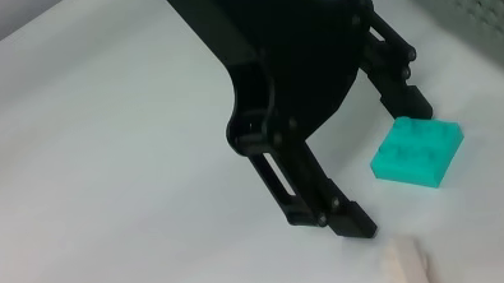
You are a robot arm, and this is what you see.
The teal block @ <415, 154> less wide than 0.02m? No.
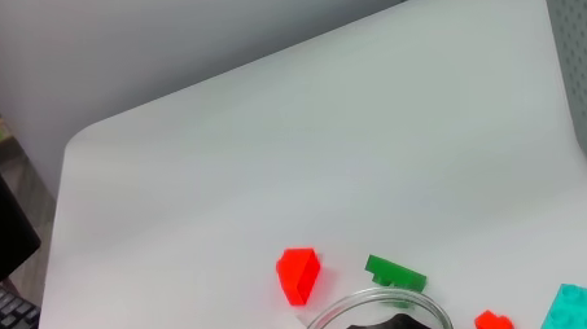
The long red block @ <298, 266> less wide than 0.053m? Yes.
